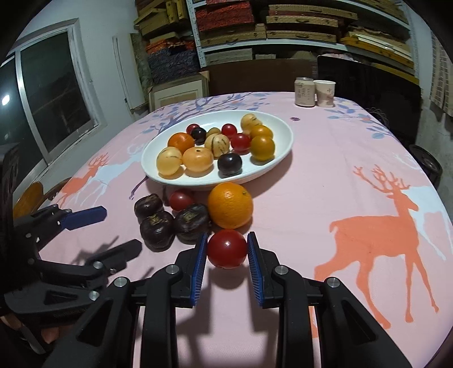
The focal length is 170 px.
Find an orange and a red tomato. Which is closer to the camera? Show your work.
Orange: pixel (230, 203), depth ≈ 16.0 cm
Red tomato: pixel (227, 247), depth ≈ 11.5 cm
Comparison: 11.5 < 16.0
Closer to the camera: red tomato
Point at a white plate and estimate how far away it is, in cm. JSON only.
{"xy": [216, 119], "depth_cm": 37.0}
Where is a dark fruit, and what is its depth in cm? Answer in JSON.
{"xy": [147, 206], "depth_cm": 19.6}
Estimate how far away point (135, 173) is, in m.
0.303
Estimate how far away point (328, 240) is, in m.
0.150
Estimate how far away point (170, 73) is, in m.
1.338
